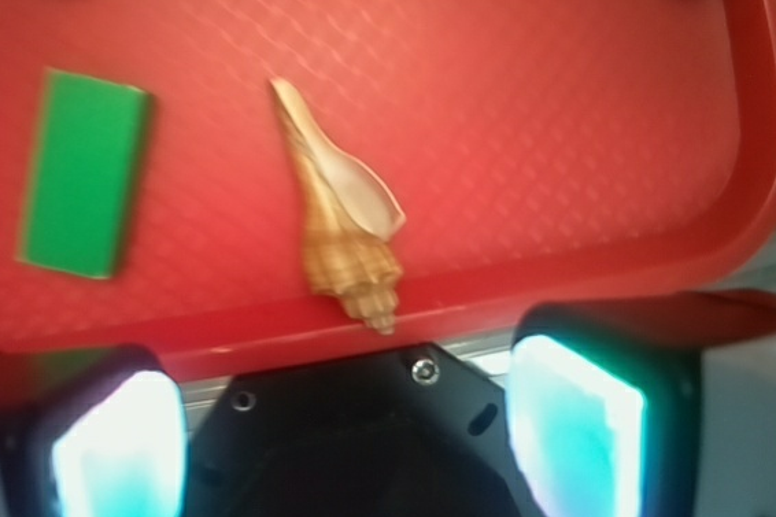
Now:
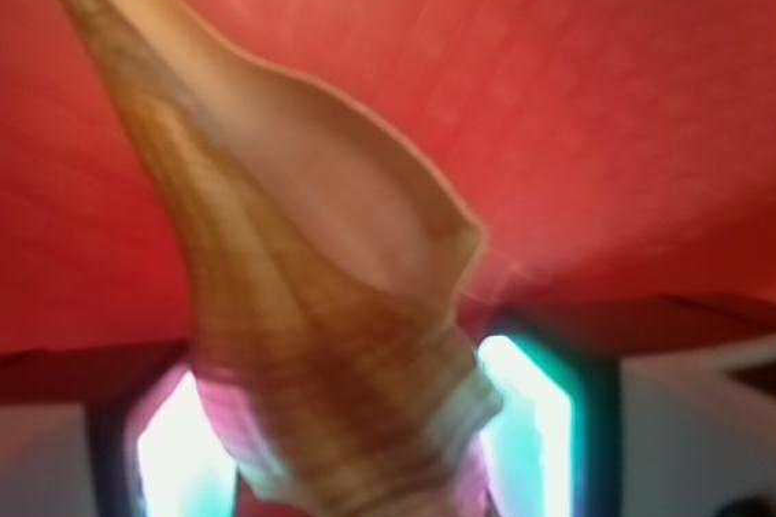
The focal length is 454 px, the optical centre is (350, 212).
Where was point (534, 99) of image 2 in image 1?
[446, 178]
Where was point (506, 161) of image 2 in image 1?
[433, 203]
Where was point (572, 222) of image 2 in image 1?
[463, 237]
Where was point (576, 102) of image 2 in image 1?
[466, 182]
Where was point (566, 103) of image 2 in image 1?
[462, 182]
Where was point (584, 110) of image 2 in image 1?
[470, 186]
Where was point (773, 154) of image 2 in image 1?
[581, 222]
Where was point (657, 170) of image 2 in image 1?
[508, 219]
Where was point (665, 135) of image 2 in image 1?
[512, 203]
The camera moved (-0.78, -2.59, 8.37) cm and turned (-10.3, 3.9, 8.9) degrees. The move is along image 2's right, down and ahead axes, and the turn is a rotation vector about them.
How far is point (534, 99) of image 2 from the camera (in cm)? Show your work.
Match in image 1: (446, 178)
Lens distortion: small
With the camera's turn undone = (446, 178) rotated by (10.3, -3.9, -8.9) degrees = (404, 83)
Parallax in x = 404 - 534 = -130 px
Pixels from centre = 404 - 350 = 54 px
Depth = (focal length * move right - pixels from centre * move ahead) / parallax = (454 * (-0.78) - 54 * 8.37) / (-130) = (-354.12 - 451.98) / (-130) = -806.1 / (-130) = 6.2 cm
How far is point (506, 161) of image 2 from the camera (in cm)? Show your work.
Match in image 1: (433, 203)
Lens distortion: small
With the camera's turn undone = (433, 203) rotated by (10.3, -3.9, -8.9) degrees = (394, 110)
Parallax in x = 394 - 506 = -112 px
Pixels from centre = 394 - 350 = 44 px
Depth = (focal length * move right - pixels from centre * move ahead) / parallax = (454 * (-0.78) - 44 * 8.37) / (-112) = (-354.12 - 368.28) / (-112) = -722.4 / (-112) = 6.5 cm
